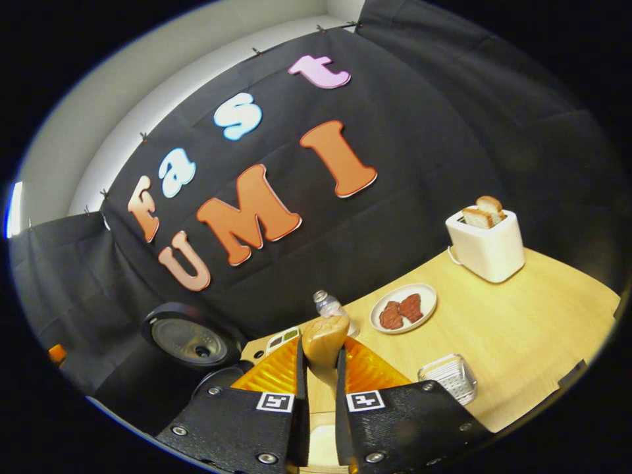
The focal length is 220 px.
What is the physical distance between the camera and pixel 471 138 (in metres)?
0.573

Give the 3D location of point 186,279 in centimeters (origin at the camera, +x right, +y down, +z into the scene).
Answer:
(-64.1, 23.4, 88.1)

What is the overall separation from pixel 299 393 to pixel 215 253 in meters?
0.863

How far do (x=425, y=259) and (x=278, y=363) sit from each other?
0.768 m

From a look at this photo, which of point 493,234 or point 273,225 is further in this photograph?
point 273,225

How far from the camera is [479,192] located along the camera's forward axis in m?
0.627

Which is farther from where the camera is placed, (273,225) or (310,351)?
(273,225)

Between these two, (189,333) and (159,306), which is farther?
(189,333)

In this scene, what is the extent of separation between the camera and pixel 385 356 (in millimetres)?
411

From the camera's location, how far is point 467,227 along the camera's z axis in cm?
41.7

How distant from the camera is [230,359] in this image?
1.363 feet

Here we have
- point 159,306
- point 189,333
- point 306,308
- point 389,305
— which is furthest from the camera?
point 306,308

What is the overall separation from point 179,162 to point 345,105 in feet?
2.433

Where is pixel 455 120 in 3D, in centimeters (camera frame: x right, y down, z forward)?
(54.2, -52.2, 56.6)

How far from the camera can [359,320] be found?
629 millimetres

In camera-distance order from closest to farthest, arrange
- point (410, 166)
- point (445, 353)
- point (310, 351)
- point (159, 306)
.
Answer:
point (310, 351) → point (445, 353) → point (159, 306) → point (410, 166)

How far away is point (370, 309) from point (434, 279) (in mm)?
239

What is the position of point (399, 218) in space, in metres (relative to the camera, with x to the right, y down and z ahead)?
(0.298, -0.074, 0.704)

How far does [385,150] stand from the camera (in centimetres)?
64.9

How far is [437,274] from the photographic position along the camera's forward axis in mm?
592

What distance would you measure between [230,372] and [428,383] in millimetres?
544

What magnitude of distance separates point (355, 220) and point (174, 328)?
2.190 ft

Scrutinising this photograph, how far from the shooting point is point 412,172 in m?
0.655
